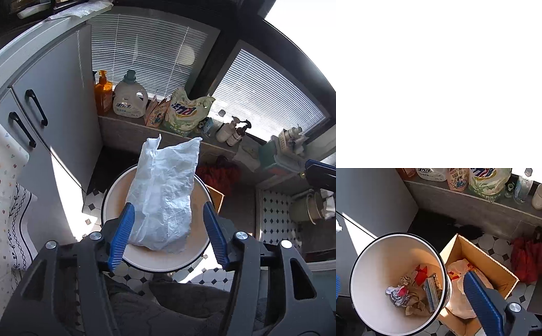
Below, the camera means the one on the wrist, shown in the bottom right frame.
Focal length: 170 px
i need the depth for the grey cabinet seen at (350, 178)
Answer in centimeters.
51.4 cm
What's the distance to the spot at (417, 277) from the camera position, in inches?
23.0 in
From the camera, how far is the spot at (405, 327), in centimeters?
38.5 cm
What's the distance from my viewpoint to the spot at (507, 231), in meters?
0.918 m
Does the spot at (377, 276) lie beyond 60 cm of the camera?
Nope
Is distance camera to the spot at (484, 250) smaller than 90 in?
Yep
